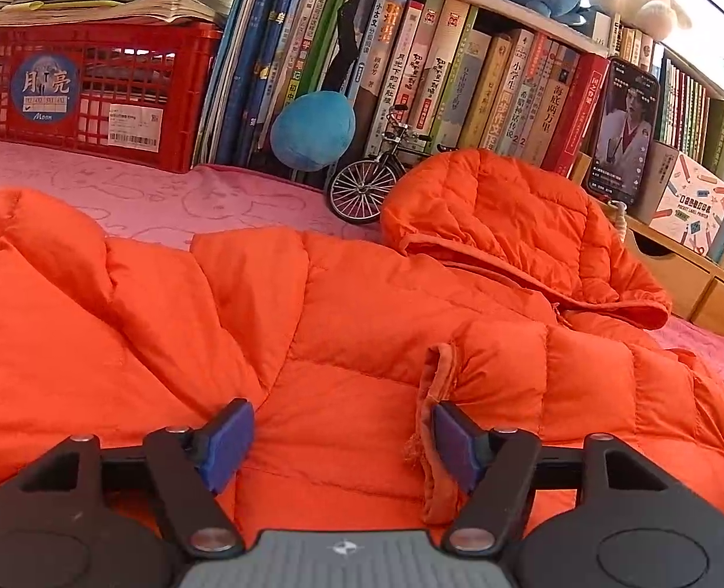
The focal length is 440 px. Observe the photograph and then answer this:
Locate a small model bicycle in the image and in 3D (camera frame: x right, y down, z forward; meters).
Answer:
[376,171], at (0.013, -0.109, 0.383)

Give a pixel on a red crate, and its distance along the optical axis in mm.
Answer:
(76, 95), 334 mm

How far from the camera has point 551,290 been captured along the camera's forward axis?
11.40 inches

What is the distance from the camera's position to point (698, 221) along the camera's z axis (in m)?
0.40

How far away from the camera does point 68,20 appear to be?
23.3cm

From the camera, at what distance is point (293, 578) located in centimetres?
5.0

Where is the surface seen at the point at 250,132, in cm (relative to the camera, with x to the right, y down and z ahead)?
(-10.1, -14.9, 37.5)

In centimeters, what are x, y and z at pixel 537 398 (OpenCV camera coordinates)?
(7.3, 4.3, 16.8)

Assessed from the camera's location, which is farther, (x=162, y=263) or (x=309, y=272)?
(x=309, y=272)

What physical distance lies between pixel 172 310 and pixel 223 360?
1.11 inches

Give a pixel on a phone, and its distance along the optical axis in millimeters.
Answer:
(621,130), 395 millimeters

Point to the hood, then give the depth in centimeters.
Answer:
(499, 219), 33.9 centimeters

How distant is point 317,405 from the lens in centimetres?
16.5

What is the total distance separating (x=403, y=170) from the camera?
1.275 ft

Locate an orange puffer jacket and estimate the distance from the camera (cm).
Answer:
[323, 301], 20.3 cm

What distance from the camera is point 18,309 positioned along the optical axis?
12.0cm

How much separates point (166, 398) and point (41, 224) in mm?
93

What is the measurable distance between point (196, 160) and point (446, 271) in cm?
27.1

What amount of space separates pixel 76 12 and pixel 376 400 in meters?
0.35

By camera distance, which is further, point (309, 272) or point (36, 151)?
point (36, 151)

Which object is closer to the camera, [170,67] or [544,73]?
[170,67]

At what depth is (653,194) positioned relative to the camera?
399 mm
